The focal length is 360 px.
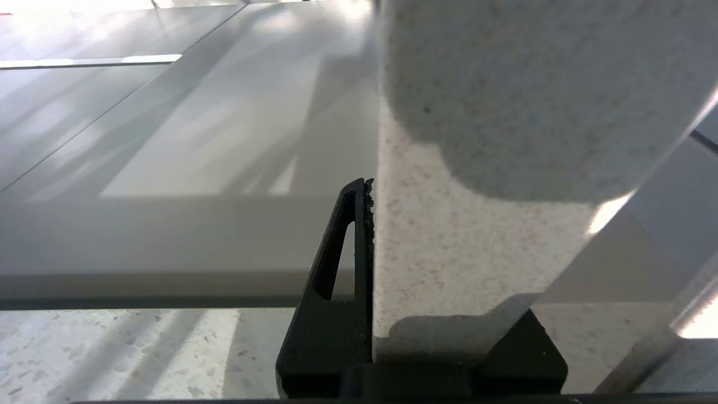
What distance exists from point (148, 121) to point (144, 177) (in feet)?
0.277

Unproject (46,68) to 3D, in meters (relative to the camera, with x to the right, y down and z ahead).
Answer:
(-0.347, -0.151, 0.396)

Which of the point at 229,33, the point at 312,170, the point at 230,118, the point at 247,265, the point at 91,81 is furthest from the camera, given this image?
the point at 229,33

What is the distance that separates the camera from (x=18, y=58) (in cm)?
42.5

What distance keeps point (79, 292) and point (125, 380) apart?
0.073 metres

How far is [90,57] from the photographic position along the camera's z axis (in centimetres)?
42.0

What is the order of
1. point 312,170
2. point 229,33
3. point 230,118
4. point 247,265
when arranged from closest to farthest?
1. point 247,265
2. point 312,170
3. point 230,118
4. point 229,33

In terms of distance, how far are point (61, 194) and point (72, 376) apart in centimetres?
15.3

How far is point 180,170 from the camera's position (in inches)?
9.23

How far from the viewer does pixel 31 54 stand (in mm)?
435

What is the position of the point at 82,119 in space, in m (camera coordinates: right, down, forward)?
(-0.231, -0.070, 0.298)

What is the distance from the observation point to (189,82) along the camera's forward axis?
0.349 meters

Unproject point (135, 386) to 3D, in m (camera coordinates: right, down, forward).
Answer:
(-0.069, 0.057, 0.111)

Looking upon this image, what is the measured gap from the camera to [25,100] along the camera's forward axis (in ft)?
1.088

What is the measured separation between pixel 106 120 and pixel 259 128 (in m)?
0.132

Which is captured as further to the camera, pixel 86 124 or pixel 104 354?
pixel 86 124

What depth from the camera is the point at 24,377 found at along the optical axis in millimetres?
113

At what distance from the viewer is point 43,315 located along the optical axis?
130 millimetres

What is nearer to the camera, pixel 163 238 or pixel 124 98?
pixel 163 238

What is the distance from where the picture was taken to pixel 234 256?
17.7 cm

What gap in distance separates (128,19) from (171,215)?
52.3cm

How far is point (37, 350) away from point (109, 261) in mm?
61

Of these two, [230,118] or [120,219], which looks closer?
[120,219]
